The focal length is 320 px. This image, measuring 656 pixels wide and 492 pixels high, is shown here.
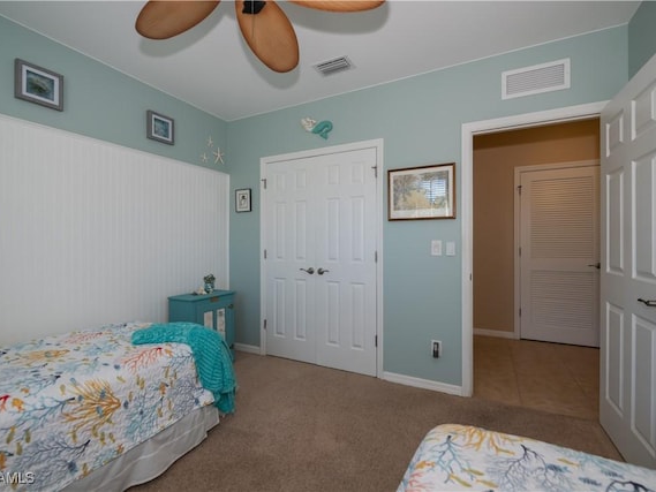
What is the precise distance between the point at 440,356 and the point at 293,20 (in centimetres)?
262

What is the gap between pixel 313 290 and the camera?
315 centimetres

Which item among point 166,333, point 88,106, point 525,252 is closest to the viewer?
point 166,333

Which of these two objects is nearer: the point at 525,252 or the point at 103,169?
the point at 103,169

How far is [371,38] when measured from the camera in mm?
2193

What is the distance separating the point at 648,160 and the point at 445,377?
1.88m

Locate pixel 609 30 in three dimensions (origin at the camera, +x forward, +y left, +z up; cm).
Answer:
(211, -182, 140)

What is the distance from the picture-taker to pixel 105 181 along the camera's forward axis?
2.46m

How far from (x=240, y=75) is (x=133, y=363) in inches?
89.5

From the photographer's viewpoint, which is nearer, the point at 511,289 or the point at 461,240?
the point at 461,240

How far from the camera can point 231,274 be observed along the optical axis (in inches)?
142

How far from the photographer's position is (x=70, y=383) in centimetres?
138

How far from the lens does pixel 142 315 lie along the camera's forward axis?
2.75 meters

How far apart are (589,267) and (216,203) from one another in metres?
4.31

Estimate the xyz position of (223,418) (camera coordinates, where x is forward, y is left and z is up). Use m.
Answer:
(2.14, 0.70, -1.15)

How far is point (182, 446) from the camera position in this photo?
177cm

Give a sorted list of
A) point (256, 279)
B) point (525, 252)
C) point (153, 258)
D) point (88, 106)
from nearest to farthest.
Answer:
point (88, 106) < point (153, 258) < point (256, 279) < point (525, 252)

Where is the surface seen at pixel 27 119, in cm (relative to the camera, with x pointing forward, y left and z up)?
(205, 194, 82)

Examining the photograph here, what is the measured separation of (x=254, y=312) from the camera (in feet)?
11.4

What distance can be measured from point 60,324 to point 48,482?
4.19 feet

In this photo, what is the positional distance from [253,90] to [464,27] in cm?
176

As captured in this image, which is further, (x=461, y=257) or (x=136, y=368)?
(x=461, y=257)

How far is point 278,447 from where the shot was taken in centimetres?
185
